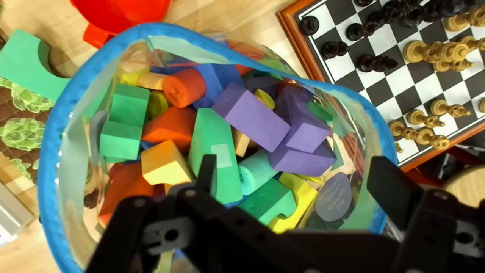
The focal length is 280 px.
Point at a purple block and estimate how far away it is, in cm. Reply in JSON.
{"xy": [238, 106], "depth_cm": 27.1}
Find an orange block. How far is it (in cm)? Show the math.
Pixel: (171, 126)
Edge pixels: (151, 120), (193, 131)
Apparent size = √((193 − 151)² + (131 − 120)²) = 43 px
Physical size ≈ 4.7 cm
Distance = focal length × physical size ÷ apparent size = 280 × 4.7 ÷ 43 = 30.6 cm
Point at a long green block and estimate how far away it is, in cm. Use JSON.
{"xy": [213, 135], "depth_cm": 30.0}
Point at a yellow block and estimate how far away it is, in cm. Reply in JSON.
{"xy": [282, 224], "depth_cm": 34.5}
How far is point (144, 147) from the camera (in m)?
0.325
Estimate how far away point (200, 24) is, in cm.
45.2
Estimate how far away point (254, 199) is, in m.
0.334
